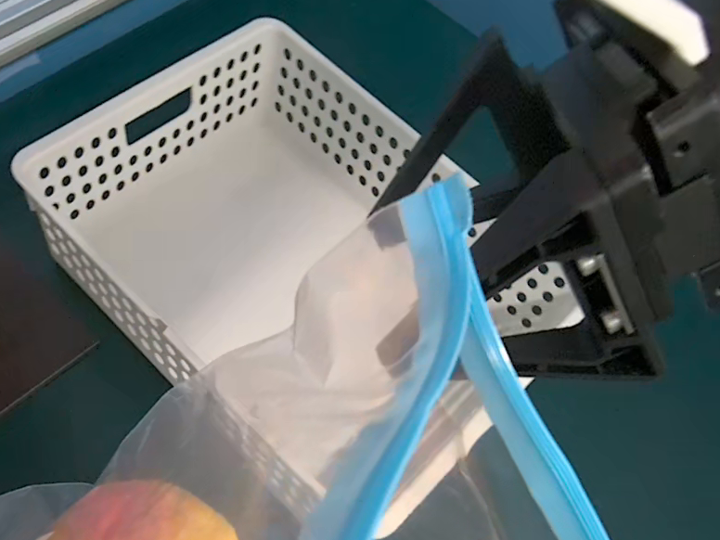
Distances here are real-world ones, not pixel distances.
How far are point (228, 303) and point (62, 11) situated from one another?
0.265 metres

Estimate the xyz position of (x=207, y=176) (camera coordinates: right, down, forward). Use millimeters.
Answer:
(-130, -68, 532)

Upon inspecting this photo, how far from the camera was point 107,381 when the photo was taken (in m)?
0.410

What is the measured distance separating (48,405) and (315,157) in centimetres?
30.2

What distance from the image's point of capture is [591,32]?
0.703ft

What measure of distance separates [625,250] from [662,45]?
50 millimetres

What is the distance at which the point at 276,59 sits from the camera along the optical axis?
55.4 cm

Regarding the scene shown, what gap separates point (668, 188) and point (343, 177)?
0.398 m

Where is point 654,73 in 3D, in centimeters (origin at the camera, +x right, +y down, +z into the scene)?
(7.6, -4.5, 19.3)

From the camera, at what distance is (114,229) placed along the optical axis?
480 millimetres

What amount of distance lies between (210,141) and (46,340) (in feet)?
0.701

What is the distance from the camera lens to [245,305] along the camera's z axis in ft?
1.550

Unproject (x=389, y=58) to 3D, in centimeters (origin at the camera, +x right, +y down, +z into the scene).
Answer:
(2.2, -18.3, 67.6)

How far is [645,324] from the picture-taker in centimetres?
19.1

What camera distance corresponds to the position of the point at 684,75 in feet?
0.615

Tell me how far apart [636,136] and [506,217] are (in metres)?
0.037

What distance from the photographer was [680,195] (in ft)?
0.604

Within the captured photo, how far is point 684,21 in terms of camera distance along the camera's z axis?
0.179 meters
